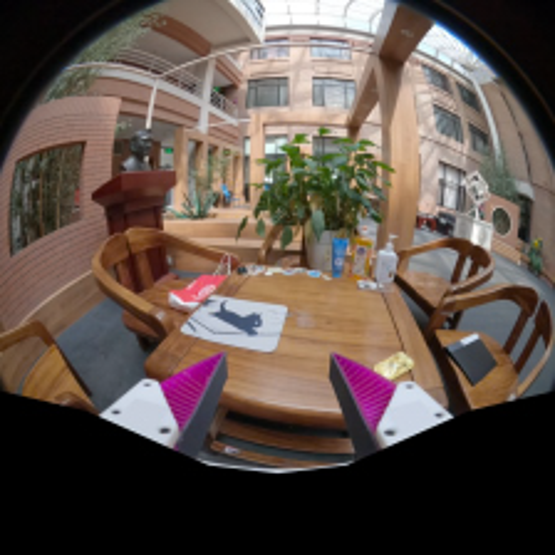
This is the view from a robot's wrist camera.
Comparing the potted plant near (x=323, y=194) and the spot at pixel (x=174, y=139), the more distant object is the spot at pixel (x=174, y=139).
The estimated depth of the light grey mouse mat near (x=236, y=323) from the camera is 0.57 meters.
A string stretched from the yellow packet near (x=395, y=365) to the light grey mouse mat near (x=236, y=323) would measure 0.41 meters.
